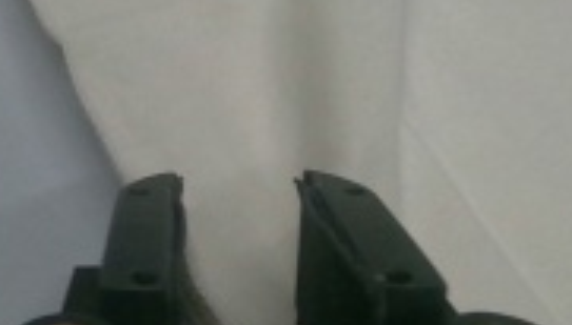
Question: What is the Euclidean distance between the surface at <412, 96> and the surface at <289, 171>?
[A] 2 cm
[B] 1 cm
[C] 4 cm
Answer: C

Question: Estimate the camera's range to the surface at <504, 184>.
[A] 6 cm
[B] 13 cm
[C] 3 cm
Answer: B

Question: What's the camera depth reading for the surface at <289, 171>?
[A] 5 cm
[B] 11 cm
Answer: B

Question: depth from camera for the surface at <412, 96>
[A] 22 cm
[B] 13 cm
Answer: B

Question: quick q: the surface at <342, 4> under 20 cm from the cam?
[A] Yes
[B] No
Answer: A

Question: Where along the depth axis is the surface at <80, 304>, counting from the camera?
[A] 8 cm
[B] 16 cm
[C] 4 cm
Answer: A

